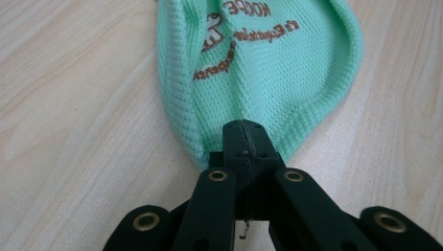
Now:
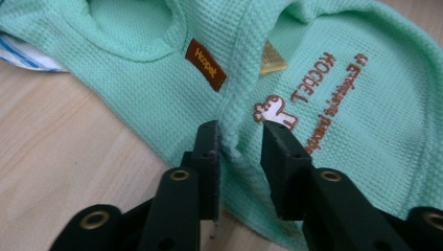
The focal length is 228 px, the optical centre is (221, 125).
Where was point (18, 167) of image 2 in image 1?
[15, 111]
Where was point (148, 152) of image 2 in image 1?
[149, 102]
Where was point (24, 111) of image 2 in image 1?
[22, 58]
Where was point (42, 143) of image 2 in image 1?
[40, 90]
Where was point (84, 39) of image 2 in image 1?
out of view
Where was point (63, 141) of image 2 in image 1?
[62, 89]
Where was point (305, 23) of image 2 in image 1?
out of view
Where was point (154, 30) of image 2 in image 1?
out of view
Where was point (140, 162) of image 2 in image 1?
[141, 111]
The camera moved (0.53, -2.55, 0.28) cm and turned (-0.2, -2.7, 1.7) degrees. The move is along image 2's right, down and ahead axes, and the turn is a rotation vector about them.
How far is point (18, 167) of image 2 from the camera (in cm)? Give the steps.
In image 1: (15, 111)
Lens distortion: small
Without the rotation = (15, 111) rotated by (0.2, 2.7, -1.7) degrees = (33, 116)
Parallax in y = 116 - 167 = -51 px
Pixels from centre = 116 - 125 = -9 px
Depth = (focal length * move down - pixels from centre * move ahead) / parallax = (228 * (-2.55) - (-9) * 0.28) / (-51) = (-581.4 - (-2.52)) / (-51) = -578.88 / (-51) = 11.4 cm
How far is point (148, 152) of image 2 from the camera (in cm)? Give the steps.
In image 1: (149, 102)
Lens distortion: small
Without the rotation = (149, 102) rotated by (0.2, 2.7, -1.7) degrees = (160, 103)
Parallax in y = 103 - 152 = -49 px
Pixels from centre = 103 - 125 = -22 px
Depth = (focal length * move down - pixels from centre * move ahead) / parallax = (228 * (-2.55) - (-22) * 0.28) / (-49) = (-581.4 - (-6.16)) / (-49) = -575.24 / (-49) = 11.7 cm
